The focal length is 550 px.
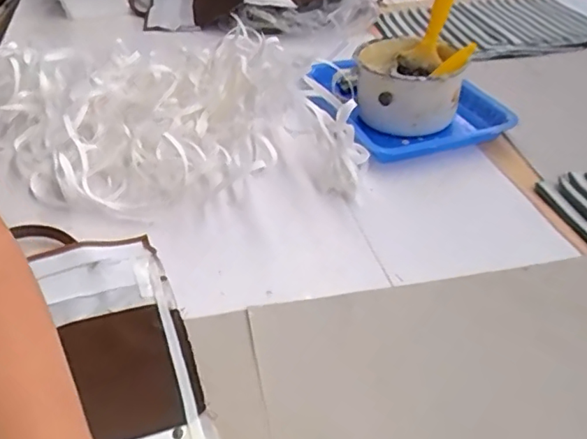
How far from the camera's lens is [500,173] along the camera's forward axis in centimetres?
66.0

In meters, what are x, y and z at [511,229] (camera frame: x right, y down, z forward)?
(0.246, 0.012, 0.617)

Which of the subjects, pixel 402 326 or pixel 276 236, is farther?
pixel 276 236

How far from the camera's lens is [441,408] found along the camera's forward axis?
1.358 feet

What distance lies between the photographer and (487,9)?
1195mm

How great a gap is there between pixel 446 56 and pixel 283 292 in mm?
425

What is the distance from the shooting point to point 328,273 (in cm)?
54.5

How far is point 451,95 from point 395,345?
37.1 centimetres

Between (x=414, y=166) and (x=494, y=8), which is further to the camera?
(x=494, y=8)

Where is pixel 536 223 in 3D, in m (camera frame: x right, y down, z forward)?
(0.267, 0.005, 0.601)

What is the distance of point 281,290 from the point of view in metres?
0.521

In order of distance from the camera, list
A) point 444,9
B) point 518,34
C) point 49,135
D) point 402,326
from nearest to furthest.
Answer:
point 402,326, point 49,135, point 444,9, point 518,34

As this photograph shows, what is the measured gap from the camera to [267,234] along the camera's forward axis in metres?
0.595

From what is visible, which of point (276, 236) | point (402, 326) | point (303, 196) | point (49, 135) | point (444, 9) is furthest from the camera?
point (444, 9)

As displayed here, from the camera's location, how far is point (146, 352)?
447 mm

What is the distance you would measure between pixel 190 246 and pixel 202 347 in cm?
15.1

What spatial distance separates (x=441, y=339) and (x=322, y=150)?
0.943ft

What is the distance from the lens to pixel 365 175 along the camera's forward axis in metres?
0.708

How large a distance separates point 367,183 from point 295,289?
23.9 centimetres

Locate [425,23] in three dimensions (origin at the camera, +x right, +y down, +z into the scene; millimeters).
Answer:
(264, -394, 1099)

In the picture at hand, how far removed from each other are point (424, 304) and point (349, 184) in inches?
7.60

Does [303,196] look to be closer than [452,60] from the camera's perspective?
Yes

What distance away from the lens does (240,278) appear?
0.538m
